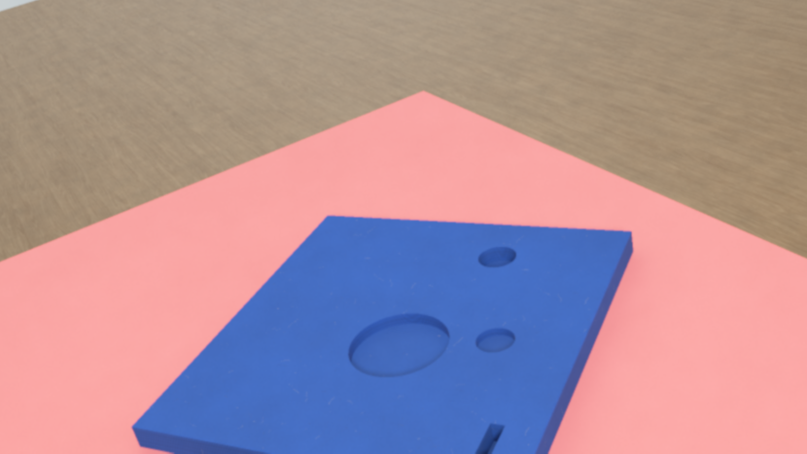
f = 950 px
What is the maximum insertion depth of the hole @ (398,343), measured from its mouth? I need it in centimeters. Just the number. 0.5
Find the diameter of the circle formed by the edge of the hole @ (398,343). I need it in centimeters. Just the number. 4.1
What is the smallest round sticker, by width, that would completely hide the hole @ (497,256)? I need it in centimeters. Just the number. 1.7
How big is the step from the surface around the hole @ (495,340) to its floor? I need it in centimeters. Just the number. 0.4
